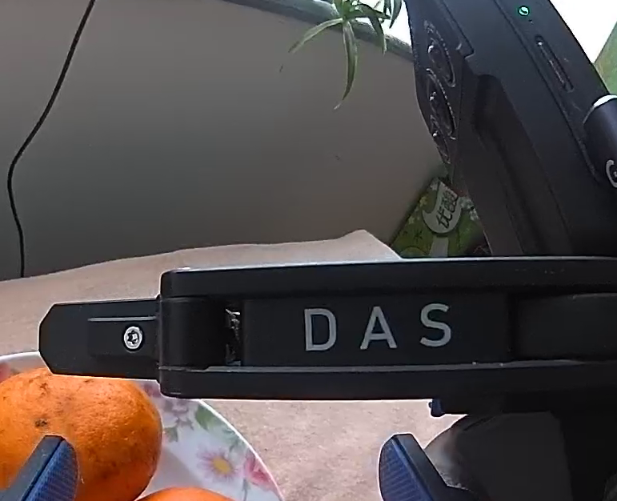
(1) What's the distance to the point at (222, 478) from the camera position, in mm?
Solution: 197 mm
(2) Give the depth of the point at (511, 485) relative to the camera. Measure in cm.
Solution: 9.7 cm
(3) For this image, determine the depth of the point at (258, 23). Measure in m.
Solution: 0.432 m
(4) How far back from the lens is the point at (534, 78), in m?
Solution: 0.090 m
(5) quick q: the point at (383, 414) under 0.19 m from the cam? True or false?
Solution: false
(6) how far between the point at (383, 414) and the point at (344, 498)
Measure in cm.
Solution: 7.8 cm
